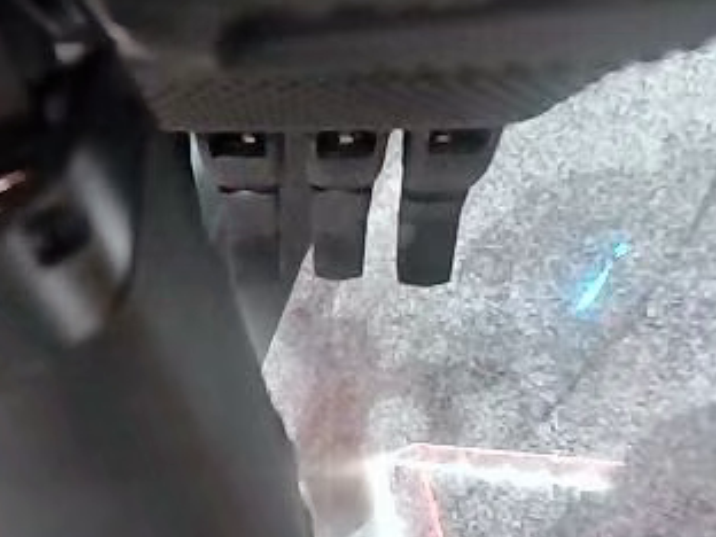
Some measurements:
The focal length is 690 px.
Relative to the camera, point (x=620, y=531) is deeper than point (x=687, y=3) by 542 millimeters.
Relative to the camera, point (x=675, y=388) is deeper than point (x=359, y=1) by 539 millimeters.
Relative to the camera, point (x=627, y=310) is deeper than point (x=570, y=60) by 546 millimeters.
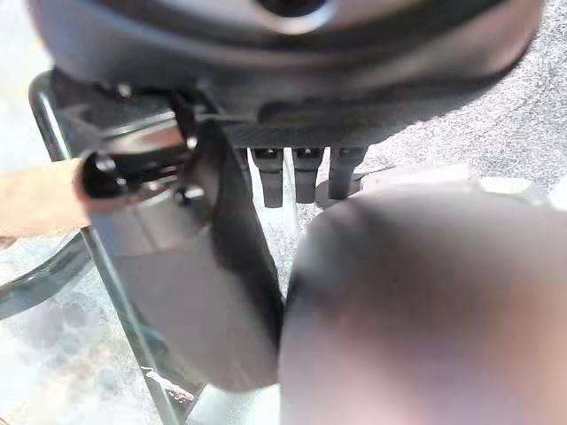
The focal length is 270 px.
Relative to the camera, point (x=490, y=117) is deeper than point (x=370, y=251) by 502 millimeters.
